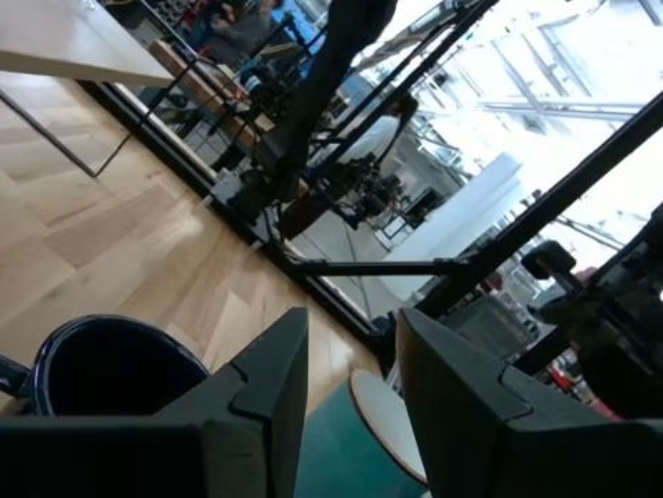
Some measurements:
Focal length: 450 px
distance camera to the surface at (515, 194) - 13ft
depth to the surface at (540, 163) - 13ft
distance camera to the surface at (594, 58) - 12ft
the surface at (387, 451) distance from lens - 1ft
